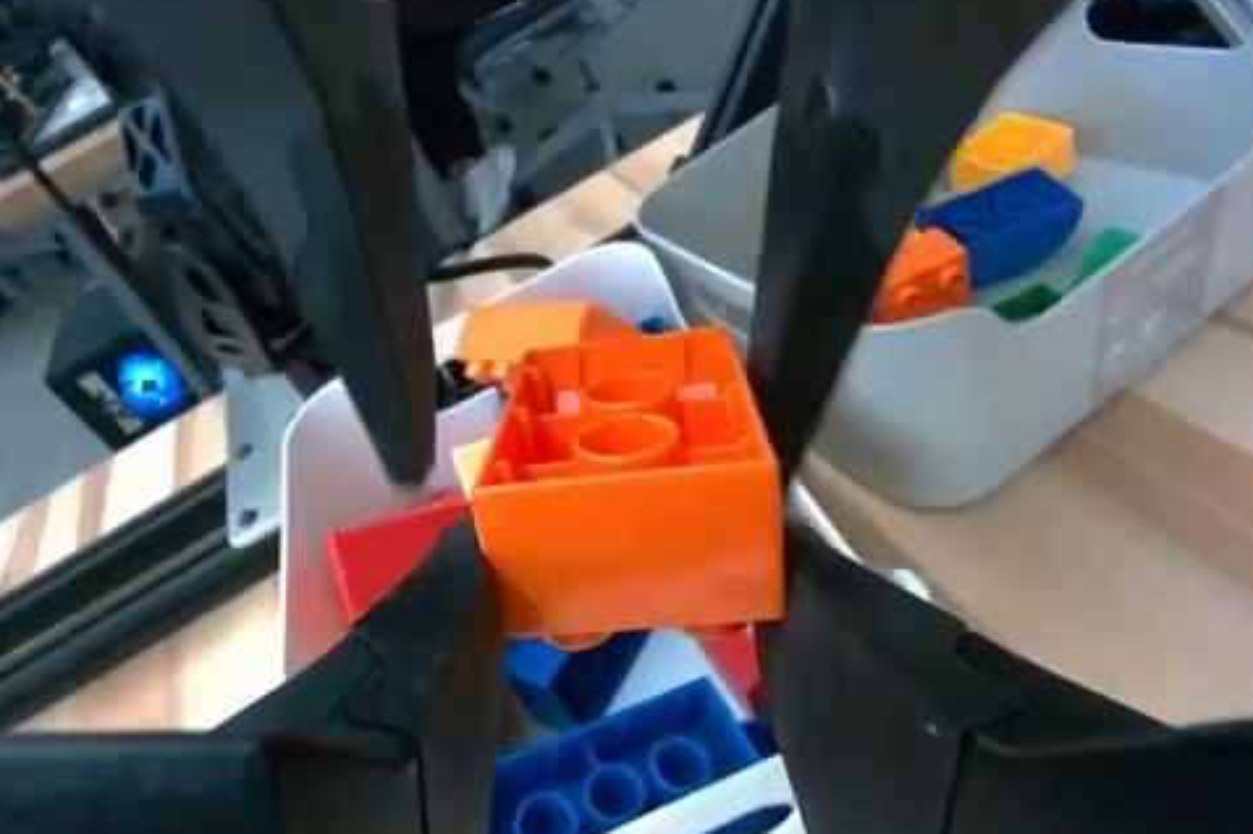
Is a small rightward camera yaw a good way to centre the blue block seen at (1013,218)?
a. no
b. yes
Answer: b
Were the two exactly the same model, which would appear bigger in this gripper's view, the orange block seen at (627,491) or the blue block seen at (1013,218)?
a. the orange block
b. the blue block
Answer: a
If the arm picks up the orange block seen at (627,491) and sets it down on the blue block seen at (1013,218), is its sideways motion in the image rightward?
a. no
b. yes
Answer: b
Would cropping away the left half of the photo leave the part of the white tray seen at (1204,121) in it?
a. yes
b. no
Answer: a
